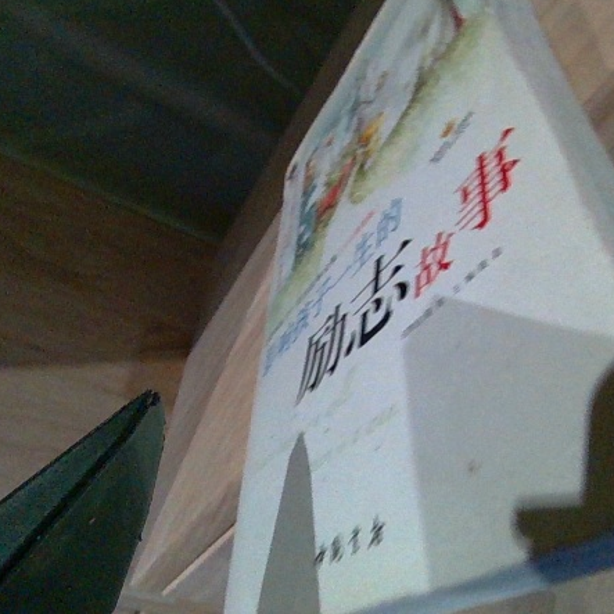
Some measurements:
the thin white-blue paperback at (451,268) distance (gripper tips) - 30mm
